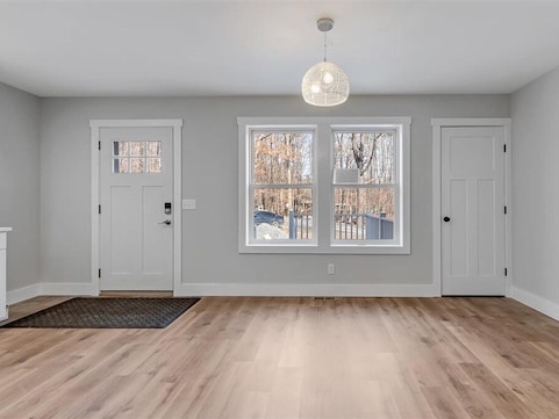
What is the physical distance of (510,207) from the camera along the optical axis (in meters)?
4.24

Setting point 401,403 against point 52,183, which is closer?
point 401,403

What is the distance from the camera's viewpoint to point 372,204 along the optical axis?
461 centimetres

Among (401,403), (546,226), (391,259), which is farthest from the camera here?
(391,259)

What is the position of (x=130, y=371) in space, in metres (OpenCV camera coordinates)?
(-1.00, 1.10, 2.59)

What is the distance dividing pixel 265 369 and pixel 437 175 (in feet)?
10.3

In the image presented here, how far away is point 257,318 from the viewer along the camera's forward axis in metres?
3.70

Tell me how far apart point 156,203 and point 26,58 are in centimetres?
194

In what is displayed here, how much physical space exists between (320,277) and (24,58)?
3.76m

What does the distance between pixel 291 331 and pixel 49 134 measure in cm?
402

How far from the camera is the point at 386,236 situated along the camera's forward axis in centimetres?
458

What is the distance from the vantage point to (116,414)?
2.06 meters

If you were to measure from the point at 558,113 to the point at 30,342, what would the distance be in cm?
520

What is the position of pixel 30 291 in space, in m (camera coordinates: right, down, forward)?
(-3.02, 1.01, 4.81)

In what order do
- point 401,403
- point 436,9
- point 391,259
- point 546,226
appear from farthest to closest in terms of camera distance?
point 391,259 > point 546,226 > point 436,9 > point 401,403

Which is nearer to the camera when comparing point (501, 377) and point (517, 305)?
point (501, 377)

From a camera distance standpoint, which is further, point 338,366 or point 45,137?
point 45,137

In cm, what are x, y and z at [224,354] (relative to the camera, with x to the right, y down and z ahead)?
(-40, 110, 282)

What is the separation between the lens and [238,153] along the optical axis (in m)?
4.65

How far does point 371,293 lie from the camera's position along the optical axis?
444 cm

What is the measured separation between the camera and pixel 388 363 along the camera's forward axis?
2.54 meters

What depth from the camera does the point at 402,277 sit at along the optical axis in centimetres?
442

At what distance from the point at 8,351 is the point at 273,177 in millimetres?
3043
